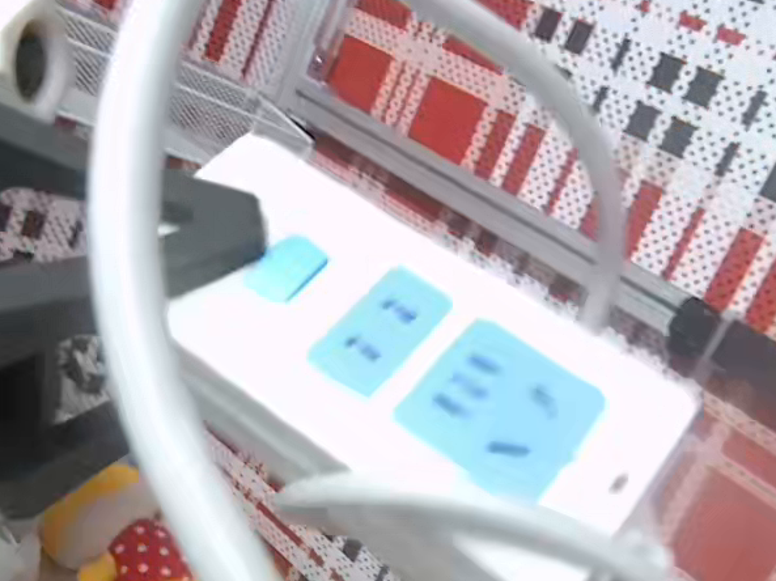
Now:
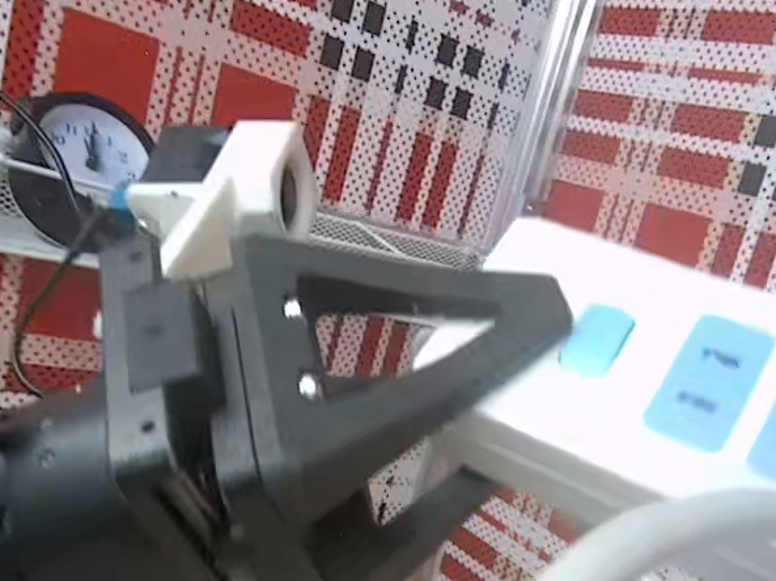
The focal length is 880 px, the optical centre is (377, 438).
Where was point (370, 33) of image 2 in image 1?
out of view
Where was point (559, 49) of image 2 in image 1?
out of view
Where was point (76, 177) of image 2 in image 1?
out of view
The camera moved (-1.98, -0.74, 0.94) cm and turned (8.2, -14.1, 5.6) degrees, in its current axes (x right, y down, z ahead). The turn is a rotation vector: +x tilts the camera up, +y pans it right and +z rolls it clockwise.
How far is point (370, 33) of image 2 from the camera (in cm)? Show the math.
In image 1: out of view, so can't triangulate
Depth by eye ≈ 72.2 cm
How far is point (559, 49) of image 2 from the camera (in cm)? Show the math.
In image 1: out of view, so can't triangulate
Depth by eye ≈ 81.7 cm
